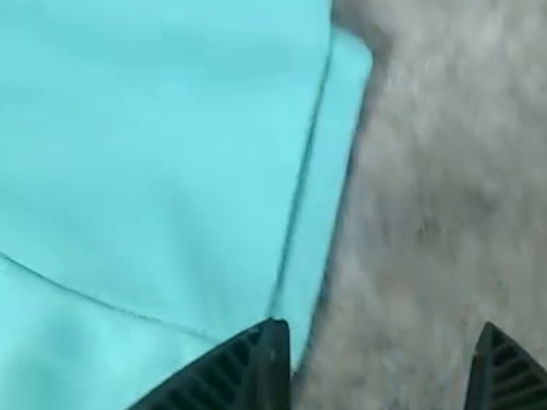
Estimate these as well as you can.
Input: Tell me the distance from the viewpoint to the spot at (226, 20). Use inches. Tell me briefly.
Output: The distance from the camera to the spot at (226, 20) is 6 inches.
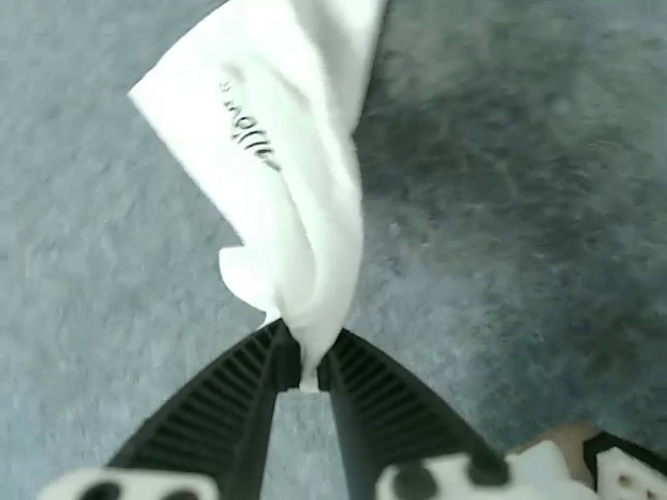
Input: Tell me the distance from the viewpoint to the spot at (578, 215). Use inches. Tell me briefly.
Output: The distance from the camera to the spot at (578, 215) is 8 inches.
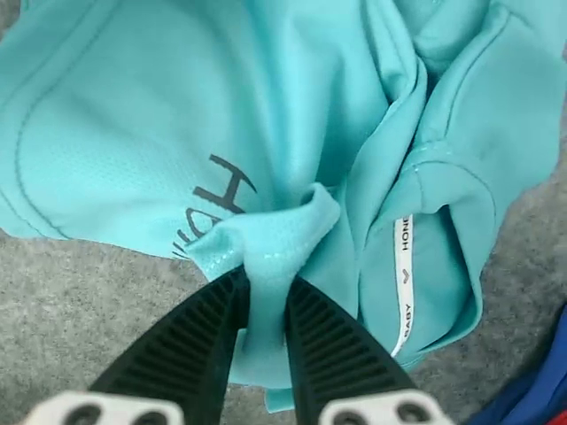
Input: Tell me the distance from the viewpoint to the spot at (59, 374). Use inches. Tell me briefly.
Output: The distance from the camera to the spot at (59, 374) is 8 inches.
